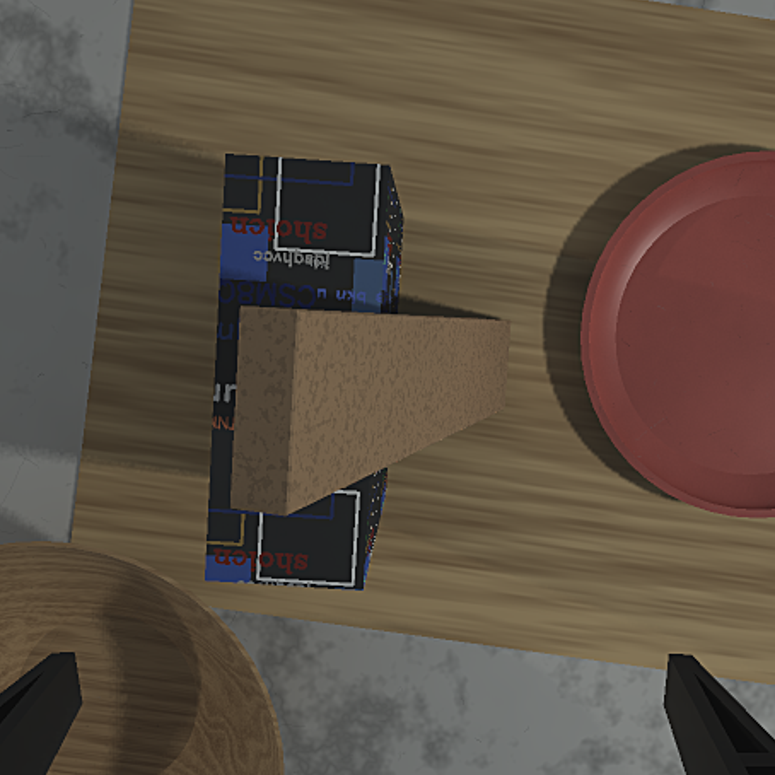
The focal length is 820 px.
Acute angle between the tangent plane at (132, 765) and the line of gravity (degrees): 90 deg
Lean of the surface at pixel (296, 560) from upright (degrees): 90 deg
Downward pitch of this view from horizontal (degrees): 84 deg
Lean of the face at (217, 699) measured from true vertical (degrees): 45 deg
